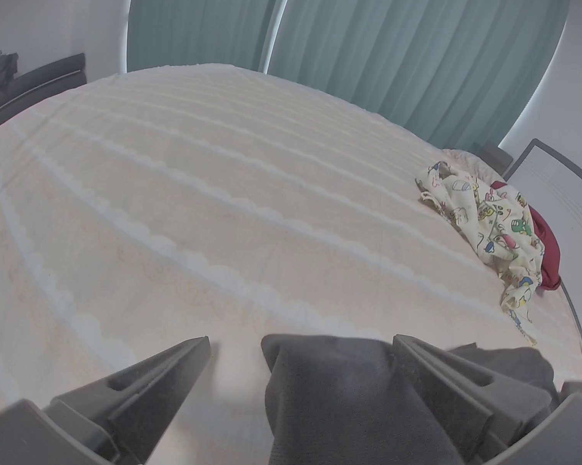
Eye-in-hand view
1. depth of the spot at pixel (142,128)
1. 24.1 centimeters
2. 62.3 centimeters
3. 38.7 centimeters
1
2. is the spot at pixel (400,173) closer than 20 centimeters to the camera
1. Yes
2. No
2
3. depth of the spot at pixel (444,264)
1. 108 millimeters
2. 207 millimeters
2
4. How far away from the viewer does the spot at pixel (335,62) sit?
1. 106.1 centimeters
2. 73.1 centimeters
1
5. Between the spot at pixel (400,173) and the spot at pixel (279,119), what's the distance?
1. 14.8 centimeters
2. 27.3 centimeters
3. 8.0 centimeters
2
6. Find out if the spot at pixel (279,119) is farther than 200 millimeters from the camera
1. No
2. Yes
2
